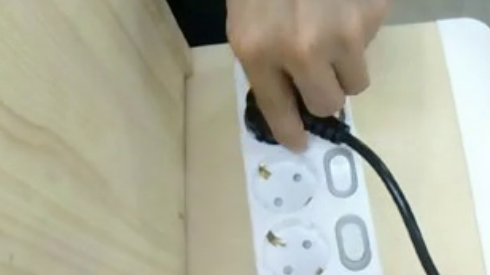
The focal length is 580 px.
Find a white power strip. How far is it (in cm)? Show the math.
Pixel: (314, 229)
Endpoints: (248, 199), (365, 182)
Apparent span = sqrt((365 - 248)^2 + (199 - 182)^2) = 118 px
Physical span: about 6.8 cm
Distance = focal length * physical span / apparent span = 580 * 6.8 / 118 = 33.4 cm
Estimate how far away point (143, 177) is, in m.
0.289
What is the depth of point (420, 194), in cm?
36.5
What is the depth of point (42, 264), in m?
0.171
